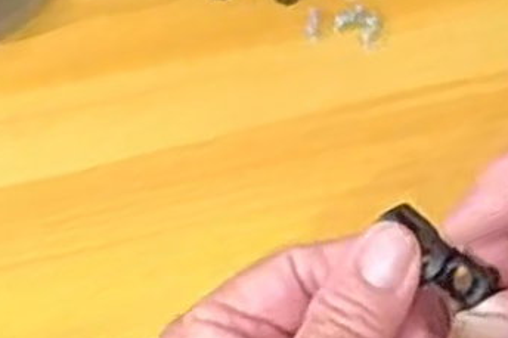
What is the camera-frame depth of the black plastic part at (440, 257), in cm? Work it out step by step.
Edges: (382, 215), (488, 299)
Physical size across the line of sight ≈ 3.3 cm
Size in the image = √((488 − 382)² + (299 − 215)²) = 135 px
Focal length ≈ 1060 px
Distance = focal length × physical size / size in the image = 1060 × 3.3 / 135 = 25.9 cm
